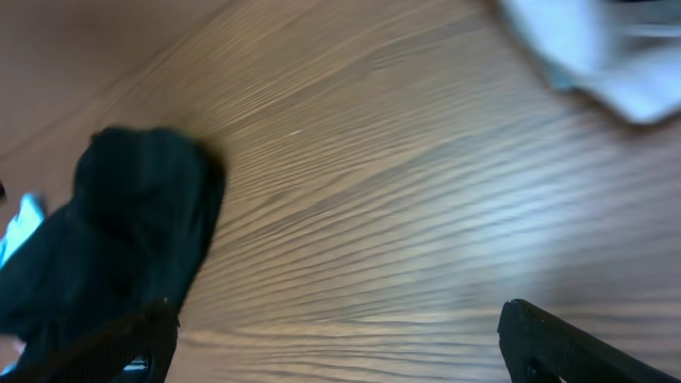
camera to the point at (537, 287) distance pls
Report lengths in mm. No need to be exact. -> 215
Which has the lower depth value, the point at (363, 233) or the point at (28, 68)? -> point at (363, 233)
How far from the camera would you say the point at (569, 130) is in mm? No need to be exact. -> 220
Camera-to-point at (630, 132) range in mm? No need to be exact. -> 204
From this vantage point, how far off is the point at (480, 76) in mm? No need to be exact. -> 253
